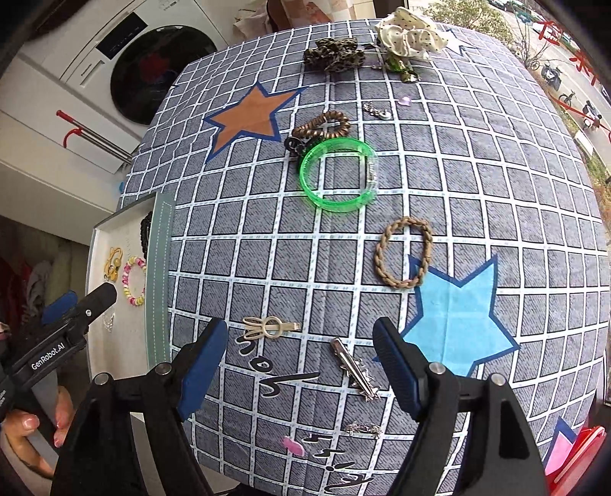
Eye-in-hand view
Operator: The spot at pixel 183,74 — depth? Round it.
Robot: 15 inches
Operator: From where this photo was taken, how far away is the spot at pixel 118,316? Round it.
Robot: 11 inches
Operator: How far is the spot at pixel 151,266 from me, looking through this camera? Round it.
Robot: 9 inches
